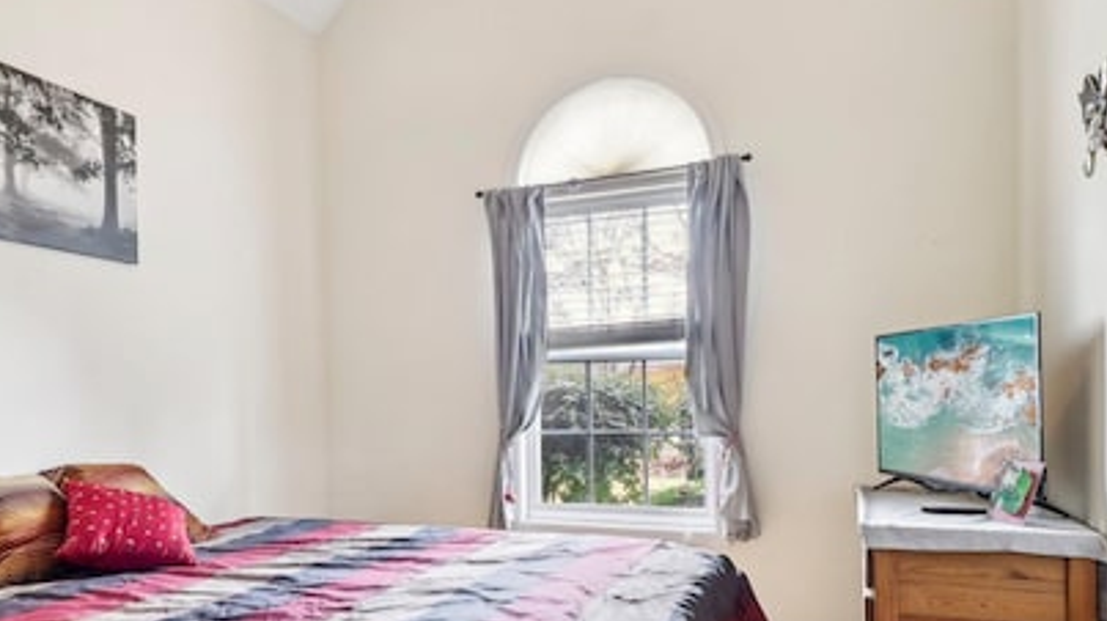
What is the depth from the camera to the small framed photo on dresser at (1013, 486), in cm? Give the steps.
Edge pixels: (1027, 460), (1005, 519)
Physical size parallel to the image plane ≈ 17.1 cm
Apparent size = sqrt((1027 - 1005)^2 + (519 - 460)^2) = 63 px
Focal length ≈ 780 px
Depth = focal length * physical size / apparent size = 780 * 17.1 / 63 = 211.7 cm
